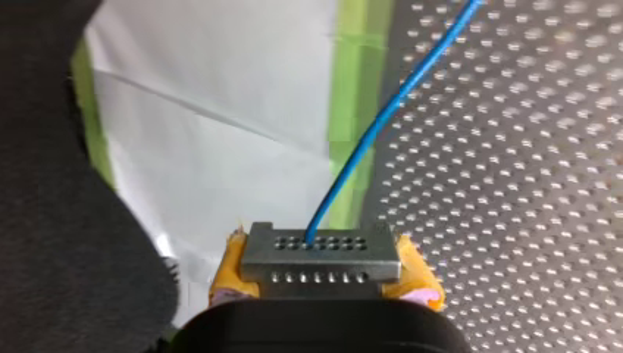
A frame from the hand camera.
- 30 centimetres: is the spot at x=450, y=196 farther than that from the camera? Yes or no?
- Yes
- Give the depth of the perforated table @ x=515, y=183 relative to the camera. I need it in cm. Answer in a sentence.
- The camera is 37.4 centimetres from the perforated table @ x=515, y=183.
- Judge whether the spot at x=576, y=52 lies more than 50 centimetres away from the camera. Yes or no?
- No
- Check whether the distance from the camera to the spot at x=179, y=224 is below 40 centimetres. Yes or no?
- No
- How far is the spot at x=156, y=224 from me, looking through this camera? I need it in cm. Answer in a sentence.
- It's 71.1 centimetres away.
